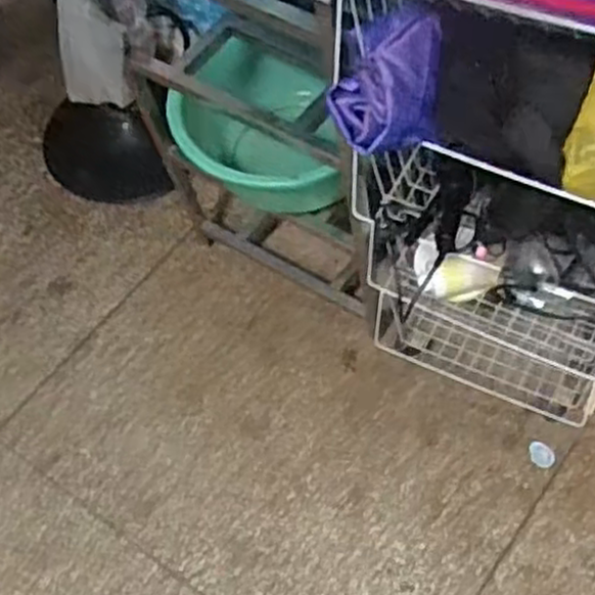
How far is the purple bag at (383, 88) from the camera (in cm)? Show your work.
Edge pixels: (405, 2), (405, 148)
Actual span ~ 16.4 cm
Span in the image = 148 - 2 = 146 px
Focal length ~ 770 px
Depth = focal length * actual span / span in the image = 770 * 16.4 / 146 = 86.5 cm
